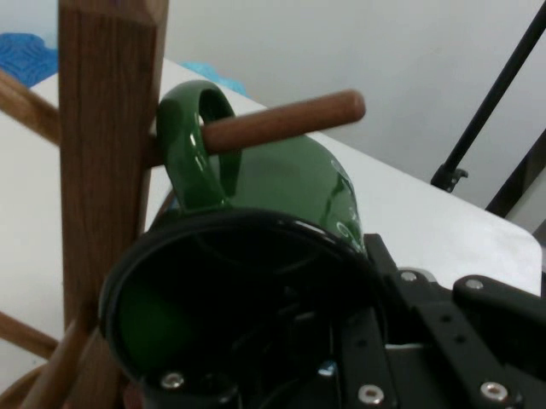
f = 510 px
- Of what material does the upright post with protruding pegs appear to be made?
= It appears to be made of wood.
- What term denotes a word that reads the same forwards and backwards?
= A palindrome
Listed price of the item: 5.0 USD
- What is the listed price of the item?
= 5.0 USD
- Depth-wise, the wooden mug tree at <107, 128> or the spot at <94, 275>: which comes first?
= wooden mug tree at <107, 128>
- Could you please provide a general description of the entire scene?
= A green mug hangs by its handle from a peg on a brown stand, with its dark opening facing the camera. Black mechanical parts with metal screws are visible at the lower right. A white surface, a pale wall, and some blue items appear in the background.
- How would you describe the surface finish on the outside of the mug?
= The outer surface is smooth and glossy, with visible reflections.
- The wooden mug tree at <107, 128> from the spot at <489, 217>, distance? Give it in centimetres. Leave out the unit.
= 56.9
